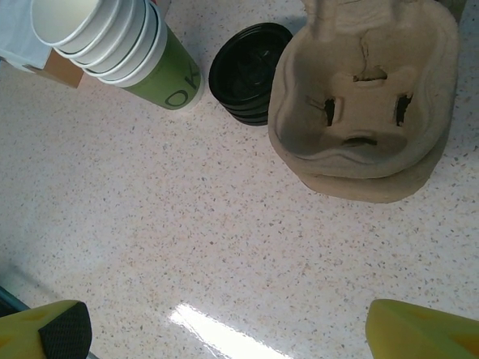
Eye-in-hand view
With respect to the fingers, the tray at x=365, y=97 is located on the right.
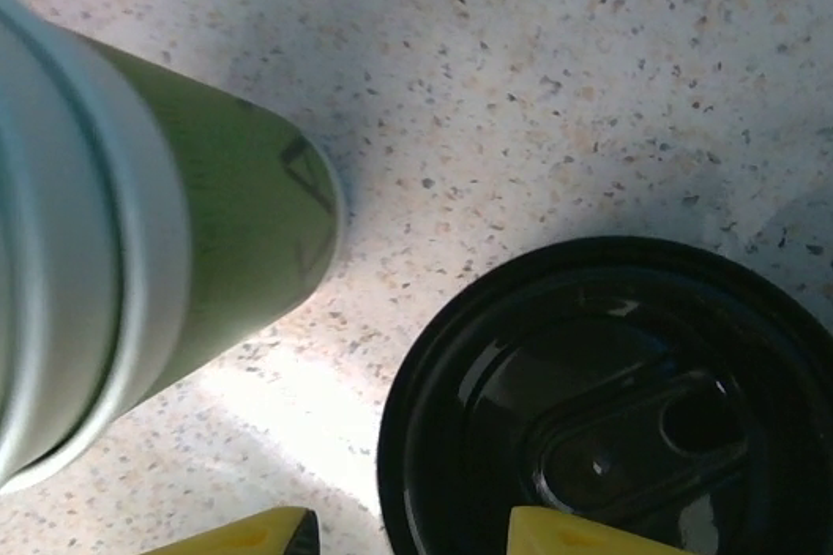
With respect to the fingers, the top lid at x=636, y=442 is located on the right.
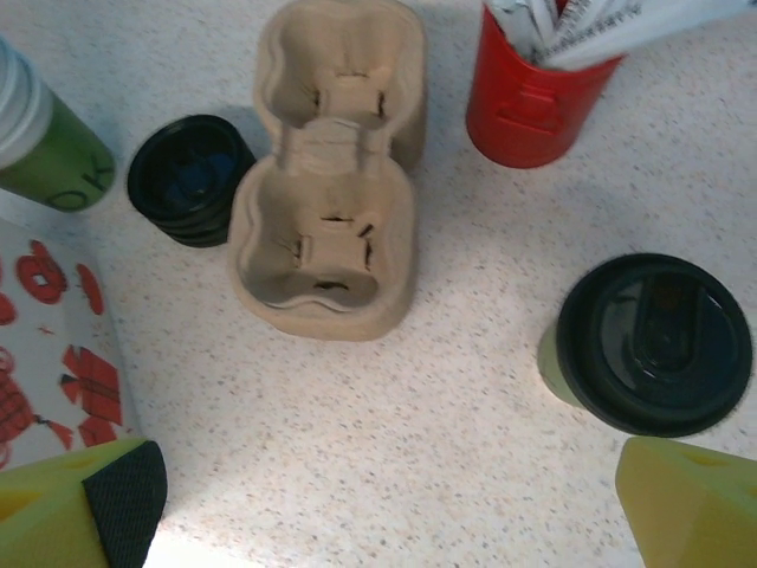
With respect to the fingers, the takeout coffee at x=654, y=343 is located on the right.
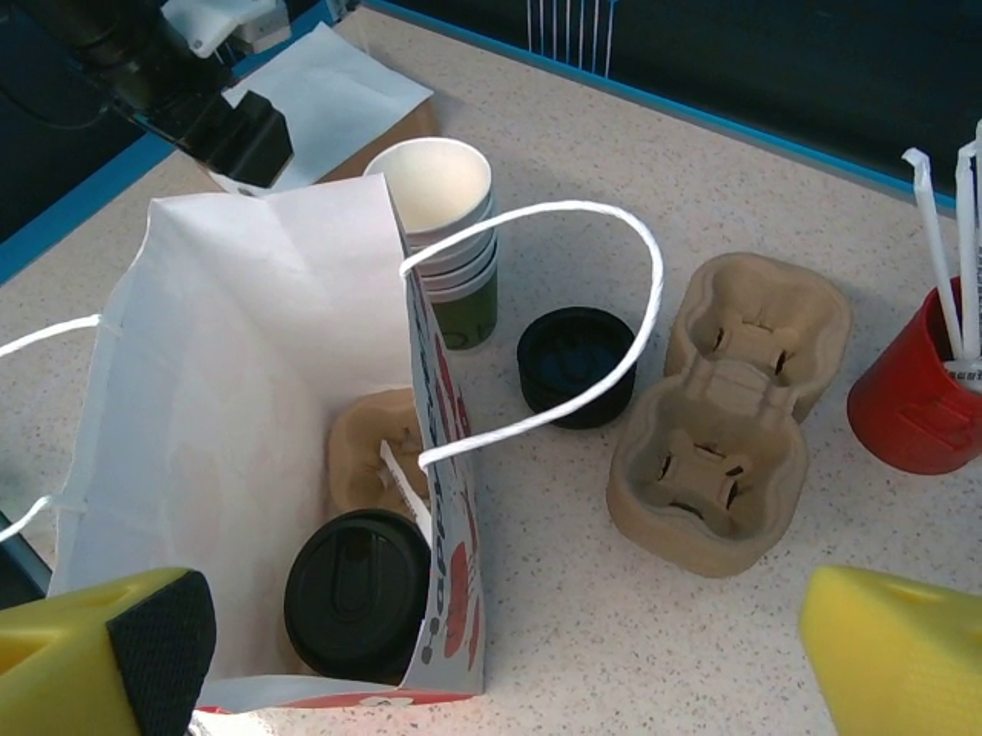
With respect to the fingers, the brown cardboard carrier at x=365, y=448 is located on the left.
